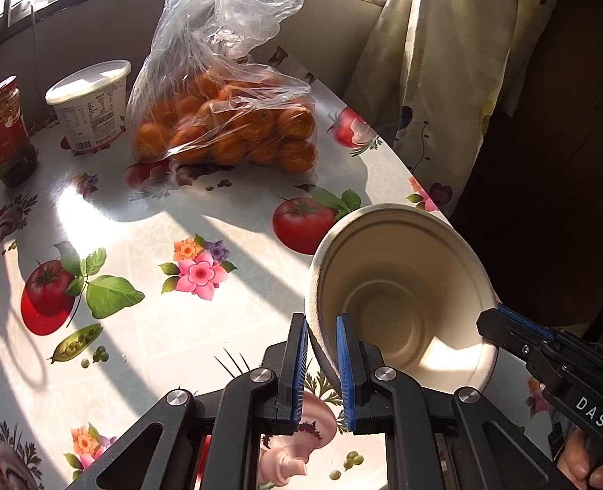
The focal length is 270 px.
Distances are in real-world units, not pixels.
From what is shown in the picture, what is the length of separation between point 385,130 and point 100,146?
0.552 m

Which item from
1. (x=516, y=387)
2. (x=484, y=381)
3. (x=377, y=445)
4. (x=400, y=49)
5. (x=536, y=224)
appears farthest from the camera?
(x=536, y=224)

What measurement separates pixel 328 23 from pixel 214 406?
62.6 centimetres

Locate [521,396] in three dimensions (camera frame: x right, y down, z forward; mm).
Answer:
(213, 148, 168)

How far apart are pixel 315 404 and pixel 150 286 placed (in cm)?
14.2

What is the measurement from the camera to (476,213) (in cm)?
78.7

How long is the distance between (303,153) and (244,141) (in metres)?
0.060

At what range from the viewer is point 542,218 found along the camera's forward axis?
1.932 ft

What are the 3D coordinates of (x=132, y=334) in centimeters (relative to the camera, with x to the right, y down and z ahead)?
(-11.7, 6.0, 15.4)

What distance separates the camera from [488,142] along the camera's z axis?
2.216 feet

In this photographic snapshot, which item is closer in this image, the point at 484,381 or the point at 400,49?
the point at 484,381

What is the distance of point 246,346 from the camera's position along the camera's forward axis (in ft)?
0.556

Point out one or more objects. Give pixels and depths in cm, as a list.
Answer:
- tilted beige bowl (403, 292): 18.1 cm
- counter (153, 239): 20.1 cm

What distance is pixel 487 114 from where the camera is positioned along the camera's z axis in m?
0.324

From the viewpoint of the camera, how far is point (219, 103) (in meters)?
0.232

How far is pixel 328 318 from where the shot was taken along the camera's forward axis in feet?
0.475

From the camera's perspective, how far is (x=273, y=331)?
18.0 cm

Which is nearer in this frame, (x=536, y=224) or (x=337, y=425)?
(x=337, y=425)
